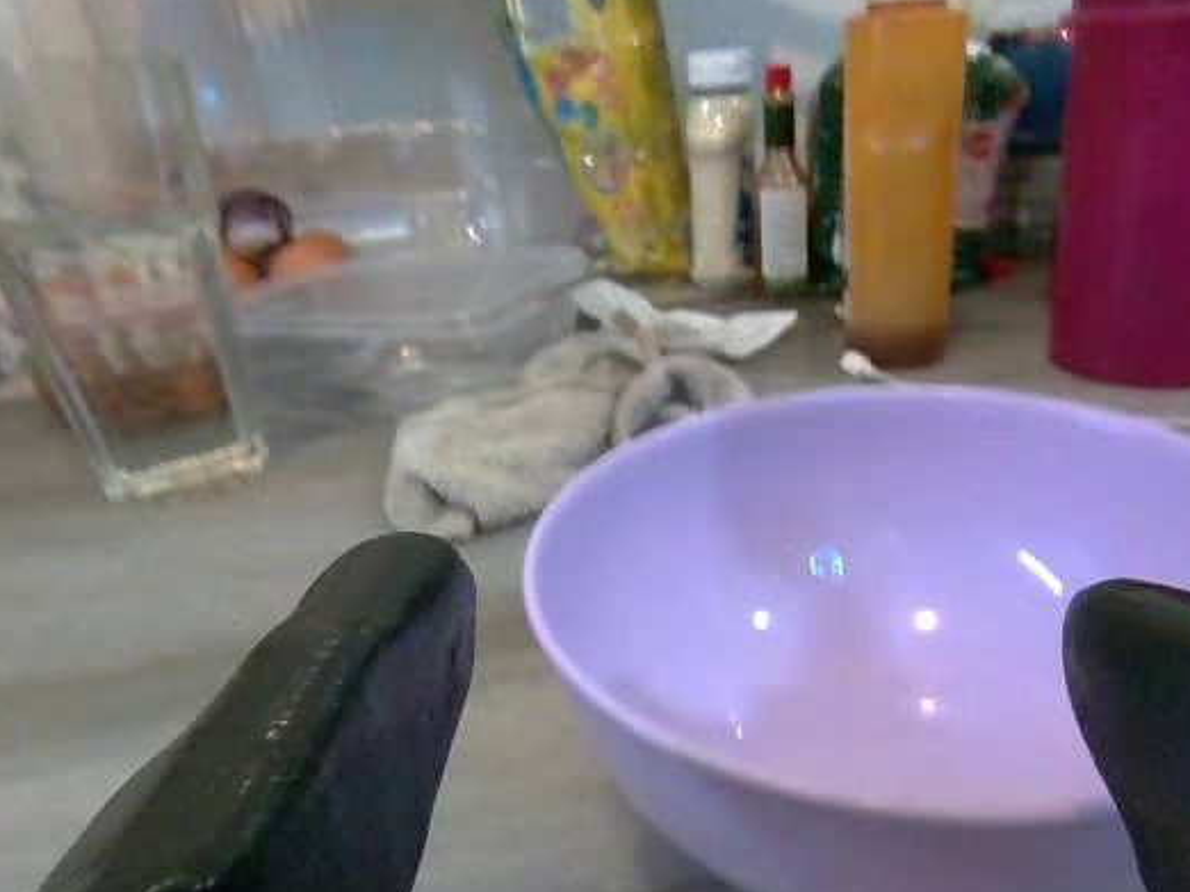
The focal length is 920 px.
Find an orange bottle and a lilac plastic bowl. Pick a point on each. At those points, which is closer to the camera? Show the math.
Orange bottle: at (906, 42), depth ≈ 38.2 cm
Lilac plastic bowl: at (794, 601), depth ≈ 22.8 cm
Depths: 22.8 < 38.2
Closer: lilac plastic bowl
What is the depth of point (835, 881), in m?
0.12
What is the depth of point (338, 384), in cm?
39.4
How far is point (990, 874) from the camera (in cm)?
11.3
